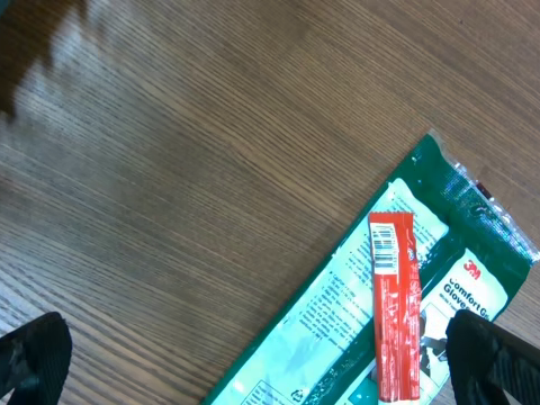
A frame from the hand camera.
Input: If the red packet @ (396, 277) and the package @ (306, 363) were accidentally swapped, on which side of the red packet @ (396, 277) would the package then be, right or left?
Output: right
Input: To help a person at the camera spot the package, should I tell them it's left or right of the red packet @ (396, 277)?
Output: left
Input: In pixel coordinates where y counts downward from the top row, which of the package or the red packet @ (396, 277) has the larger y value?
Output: the package
